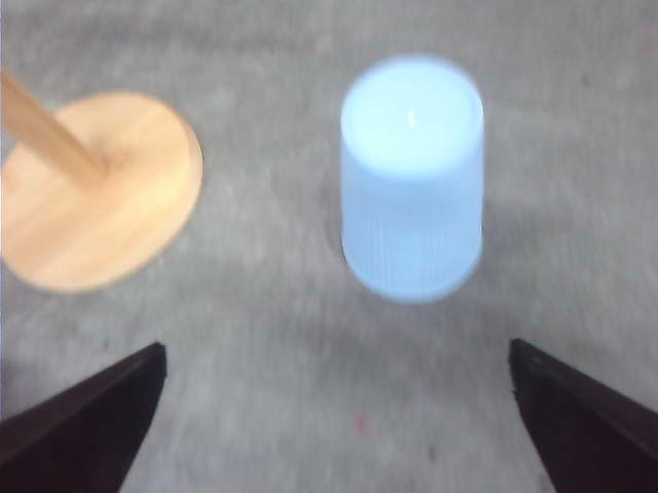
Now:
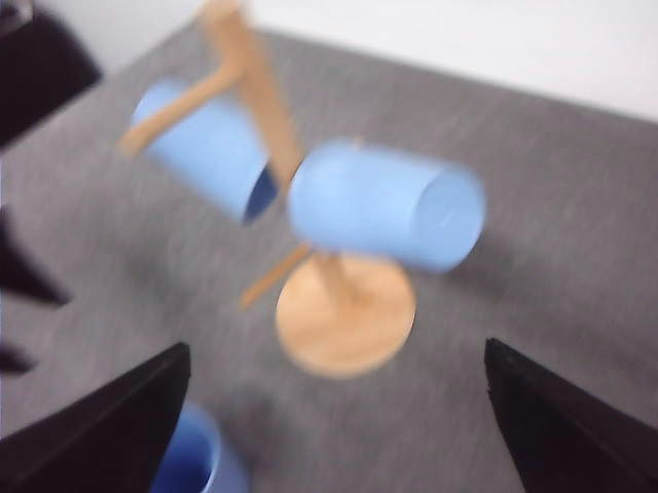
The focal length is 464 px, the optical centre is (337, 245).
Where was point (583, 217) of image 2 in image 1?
out of view
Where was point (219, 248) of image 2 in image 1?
out of view
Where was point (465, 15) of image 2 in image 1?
out of view
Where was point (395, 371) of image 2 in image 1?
[188, 247]
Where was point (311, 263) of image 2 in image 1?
[25, 145]
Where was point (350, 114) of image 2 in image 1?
out of view
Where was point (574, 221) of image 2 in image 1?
out of view
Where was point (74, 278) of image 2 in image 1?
out of view
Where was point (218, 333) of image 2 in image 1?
out of view
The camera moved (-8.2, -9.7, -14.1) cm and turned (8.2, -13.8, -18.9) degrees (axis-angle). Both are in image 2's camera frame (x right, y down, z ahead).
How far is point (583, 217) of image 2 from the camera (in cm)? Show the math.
Same point in image 1: out of view, so can't triangulate
Depth ≈ 52.3 cm
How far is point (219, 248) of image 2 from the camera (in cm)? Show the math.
Same point in image 1: out of view, so can't triangulate
Depth ≈ 58.4 cm
